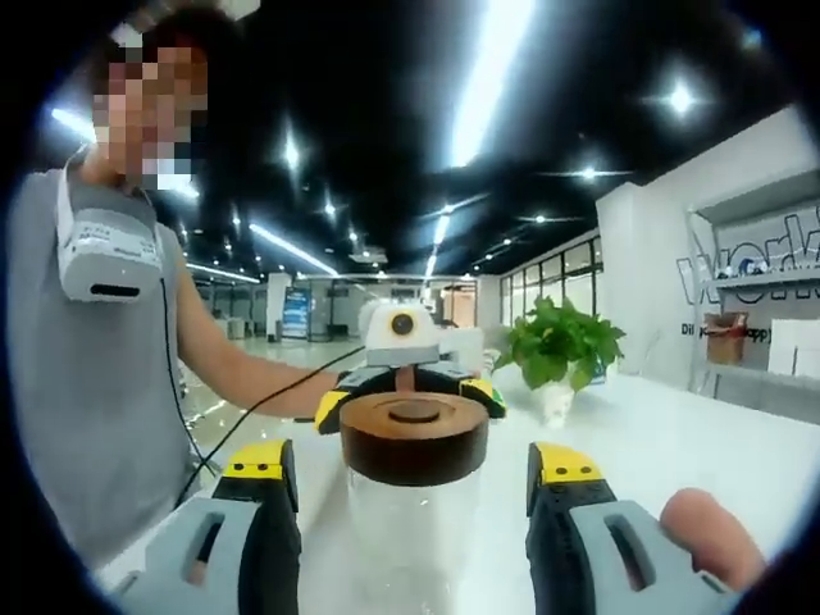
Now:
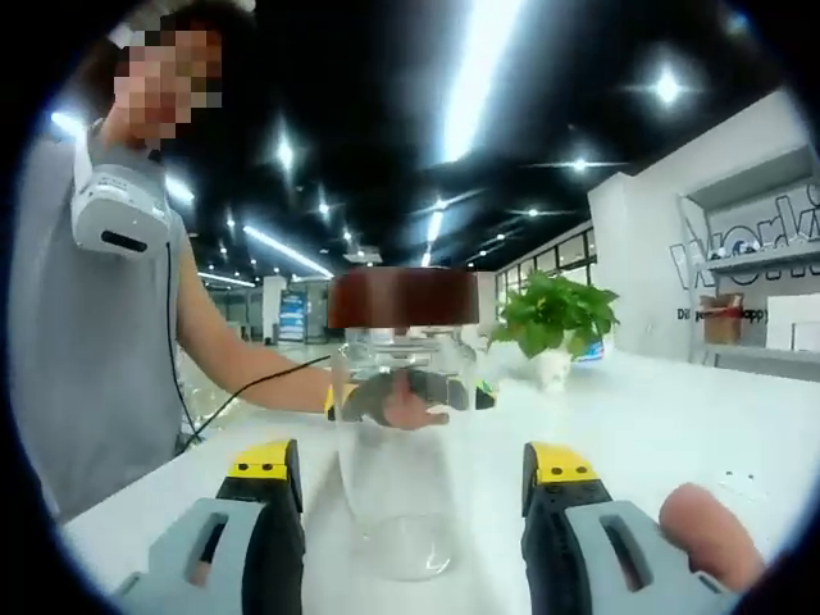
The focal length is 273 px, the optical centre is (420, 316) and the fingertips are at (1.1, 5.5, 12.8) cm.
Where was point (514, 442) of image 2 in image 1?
[516, 467]
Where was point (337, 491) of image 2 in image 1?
[340, 511]
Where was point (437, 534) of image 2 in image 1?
[439, 554]
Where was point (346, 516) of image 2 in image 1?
[349, 538]
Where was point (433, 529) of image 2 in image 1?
[435, 548]
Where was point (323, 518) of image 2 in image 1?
[325, 538]
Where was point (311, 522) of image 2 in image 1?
[313, 539]
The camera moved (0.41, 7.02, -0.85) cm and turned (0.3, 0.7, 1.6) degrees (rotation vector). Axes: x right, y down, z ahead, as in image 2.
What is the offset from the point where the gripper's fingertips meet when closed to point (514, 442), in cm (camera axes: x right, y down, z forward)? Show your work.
Match in image 1: (516, 467)
Lens distortion: too large to triangulate
Depth by eye ≈ 30.7 cm
Right of the camera ≈ 12.0 cm
Down from the camera ≈ 16.1 cm
From the fingertips = (right, down, depth) - fingertips = (12.0, 16.1, 30.7) - (1.1, 5.5, 12.8) = (10.9, 10.6, 17.9) cm
Between the fingers? no
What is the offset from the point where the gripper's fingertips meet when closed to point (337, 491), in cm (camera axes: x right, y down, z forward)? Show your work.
Match in image 1: (340, 511)
Lens distortion: too large to triangulate
Depth by eye ≈ 20.5 cm
Right of the camera ≈ -7.6 cm
Down from the camera ≈ 16.1 cm
From the fingertips = (right, down, depth) - fingertips = (-7.6, 16.1, 20.5) - (1.1, 5.5, 12.8) = (-8.7, 10.6, 7.7) cm
Between the fingers? no
